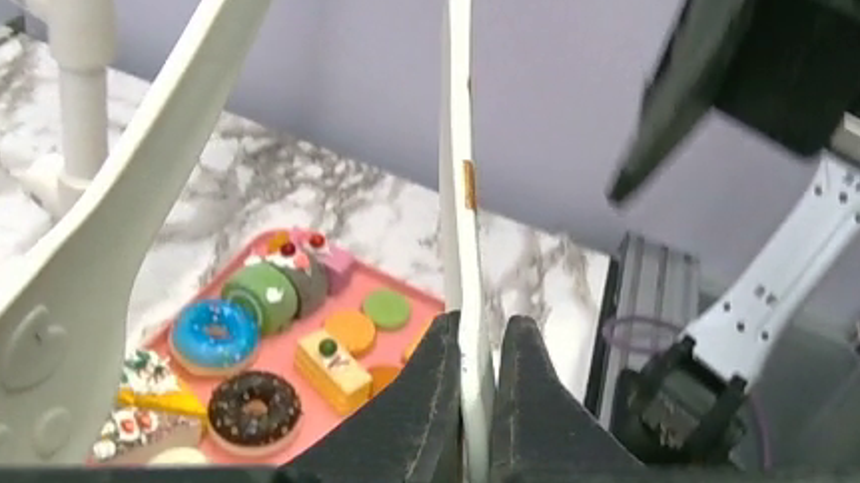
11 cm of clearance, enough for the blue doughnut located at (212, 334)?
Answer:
yes
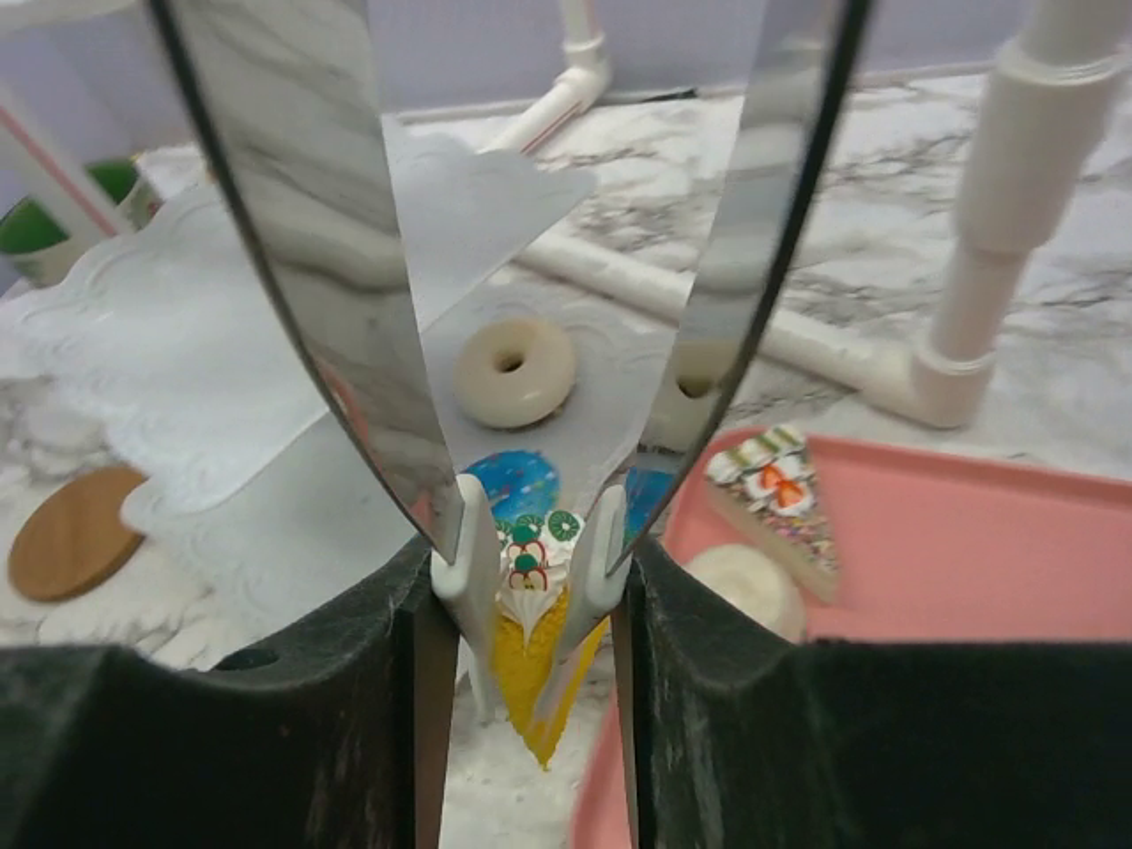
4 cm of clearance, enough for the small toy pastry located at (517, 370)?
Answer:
no
